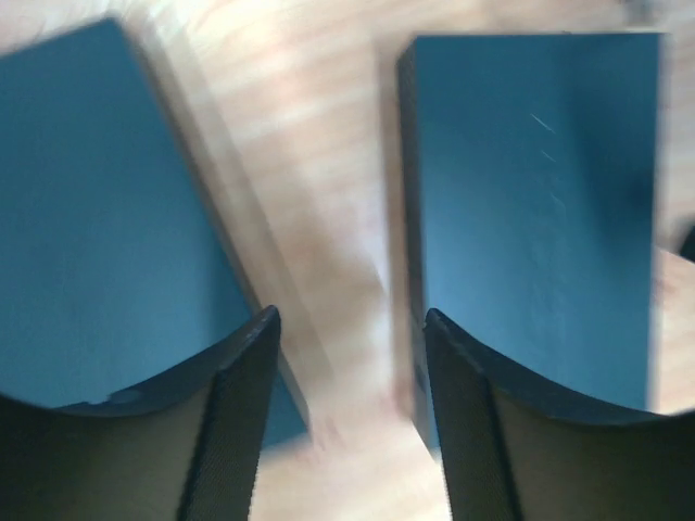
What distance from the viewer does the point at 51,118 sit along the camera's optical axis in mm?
129

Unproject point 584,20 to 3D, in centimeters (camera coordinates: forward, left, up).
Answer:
(17.4, -9.6, 10.1)

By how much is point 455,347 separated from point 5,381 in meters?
0.146

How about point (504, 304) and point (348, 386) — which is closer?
point (504, 304)

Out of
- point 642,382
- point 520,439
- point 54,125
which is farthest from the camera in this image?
point 642,382

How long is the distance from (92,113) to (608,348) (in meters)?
0.205

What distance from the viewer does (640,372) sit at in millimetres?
174

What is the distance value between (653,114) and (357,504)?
20.2cm

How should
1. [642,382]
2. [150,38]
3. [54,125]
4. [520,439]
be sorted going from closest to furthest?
[520,439], [54,125], [150,38], [642,382]

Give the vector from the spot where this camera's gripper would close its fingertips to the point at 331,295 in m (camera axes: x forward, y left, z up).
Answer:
(0.027, 0.008, 0.007)

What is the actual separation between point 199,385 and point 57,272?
3.51 inches

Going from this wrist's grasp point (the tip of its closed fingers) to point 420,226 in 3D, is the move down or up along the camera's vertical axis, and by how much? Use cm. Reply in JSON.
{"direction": "up", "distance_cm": 3.4}

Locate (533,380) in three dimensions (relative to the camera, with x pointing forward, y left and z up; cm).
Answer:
(8.7, -3.7, -2.4)

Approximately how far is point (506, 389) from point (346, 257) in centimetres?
10.2

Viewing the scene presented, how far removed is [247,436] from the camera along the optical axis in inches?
4.16

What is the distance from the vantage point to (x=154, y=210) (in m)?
0.138

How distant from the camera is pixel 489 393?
0.081 metres

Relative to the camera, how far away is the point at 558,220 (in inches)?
6.23

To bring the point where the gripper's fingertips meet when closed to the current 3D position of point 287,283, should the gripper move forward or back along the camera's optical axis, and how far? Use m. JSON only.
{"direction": "forward", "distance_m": 0.024}

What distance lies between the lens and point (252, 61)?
0.159 m

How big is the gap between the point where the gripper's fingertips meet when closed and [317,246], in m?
0.038

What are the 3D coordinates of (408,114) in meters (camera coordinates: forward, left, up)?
(0.155, -0.020, 0.055)

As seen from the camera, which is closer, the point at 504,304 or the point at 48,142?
the point at 48,142

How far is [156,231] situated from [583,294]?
15.8cm

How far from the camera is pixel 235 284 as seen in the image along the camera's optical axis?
145 mm

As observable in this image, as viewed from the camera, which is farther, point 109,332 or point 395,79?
point 395,79

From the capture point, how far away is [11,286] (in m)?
0.135
